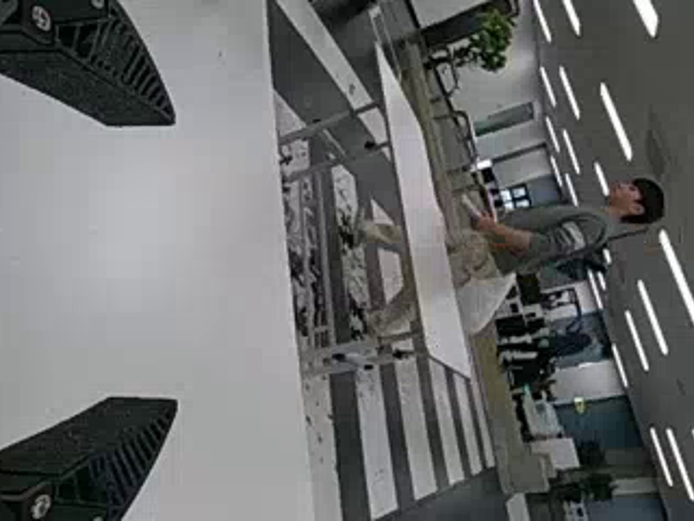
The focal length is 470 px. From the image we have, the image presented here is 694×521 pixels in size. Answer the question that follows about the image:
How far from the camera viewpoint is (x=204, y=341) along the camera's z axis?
474mm

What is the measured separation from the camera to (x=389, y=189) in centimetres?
440.8

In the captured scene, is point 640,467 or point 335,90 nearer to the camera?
point 335,90

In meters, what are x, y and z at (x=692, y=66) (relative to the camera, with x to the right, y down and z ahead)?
(2.949, -1.658, 3.970)

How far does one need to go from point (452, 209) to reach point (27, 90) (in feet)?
22.911

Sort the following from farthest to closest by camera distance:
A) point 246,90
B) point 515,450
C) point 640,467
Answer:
point 640,467, point 515,450, point 246,90

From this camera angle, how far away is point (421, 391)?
3.765m

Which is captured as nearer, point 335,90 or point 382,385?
point 382,385

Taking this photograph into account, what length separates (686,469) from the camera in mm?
7823

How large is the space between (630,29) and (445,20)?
4.867 m

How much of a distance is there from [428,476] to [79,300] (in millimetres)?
3464

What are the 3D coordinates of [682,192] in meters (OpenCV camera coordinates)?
(3.554, -0.725, 4.949)

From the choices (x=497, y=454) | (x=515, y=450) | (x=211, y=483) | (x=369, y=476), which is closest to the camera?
(x=211, y=483)

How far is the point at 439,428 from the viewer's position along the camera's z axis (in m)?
3.926

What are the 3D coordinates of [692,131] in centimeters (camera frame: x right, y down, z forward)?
(317.9, -118.8, 428.3)

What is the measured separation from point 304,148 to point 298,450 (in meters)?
2.453

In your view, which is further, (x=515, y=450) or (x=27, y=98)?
(x=515, y=450)

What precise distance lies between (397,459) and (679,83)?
165.81 inches

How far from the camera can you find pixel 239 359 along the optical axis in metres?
0.517

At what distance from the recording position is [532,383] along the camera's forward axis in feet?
29.831

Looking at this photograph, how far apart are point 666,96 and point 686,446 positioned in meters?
5.829

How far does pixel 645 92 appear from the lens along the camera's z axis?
17.102ft

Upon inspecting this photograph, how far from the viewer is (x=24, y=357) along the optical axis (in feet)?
1.016
